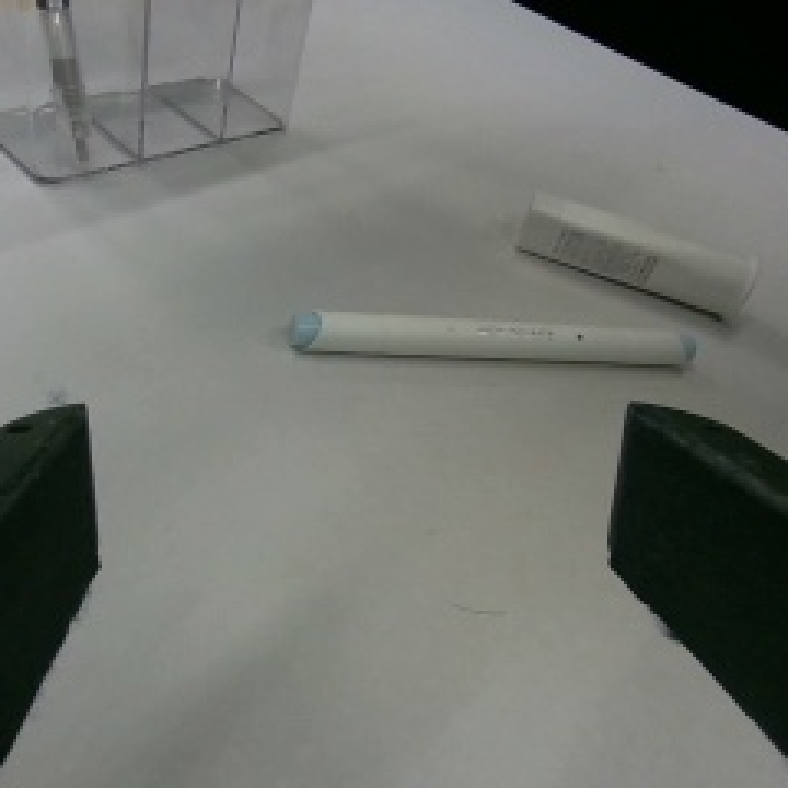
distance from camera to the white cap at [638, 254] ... 28 centimetres
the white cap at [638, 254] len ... 9 centimetres
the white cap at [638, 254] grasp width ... 2 centimetres
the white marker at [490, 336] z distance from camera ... 24 centimetres
